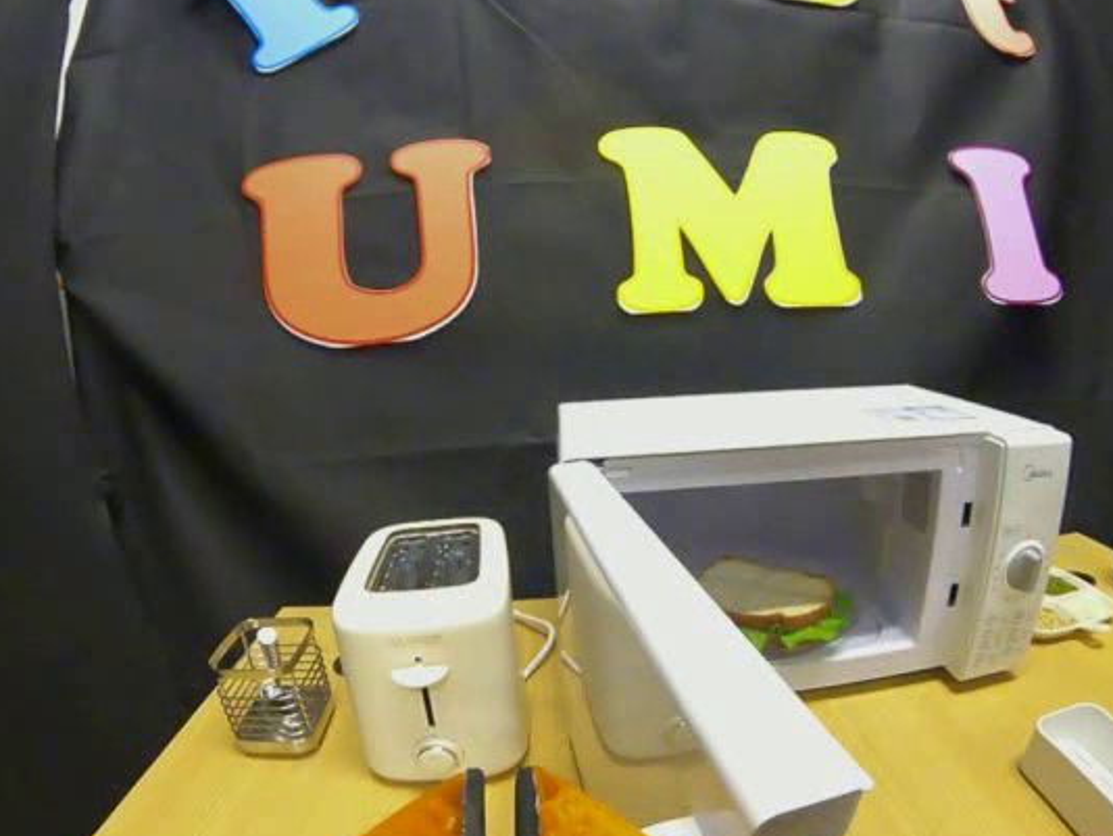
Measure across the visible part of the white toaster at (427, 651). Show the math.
Real size ≈ 11.7 cm
Endpoints: (343, 663), (517, 640)
Apparent size = √((517 − 343)² + (663 − 640)²) = 176 px
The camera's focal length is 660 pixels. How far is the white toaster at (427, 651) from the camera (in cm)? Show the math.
Depth = focal length × real size ÷ apparent size = 660 × 11.7 ÷ 176 = 43.9 cm
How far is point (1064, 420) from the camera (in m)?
0.820
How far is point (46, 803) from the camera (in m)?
0.602
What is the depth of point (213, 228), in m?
0.727
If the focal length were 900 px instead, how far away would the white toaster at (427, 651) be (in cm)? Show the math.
Depth = focal length × real size ÷ apparent size = 900 × 11.7 ÷ 176 = 59.8 cm
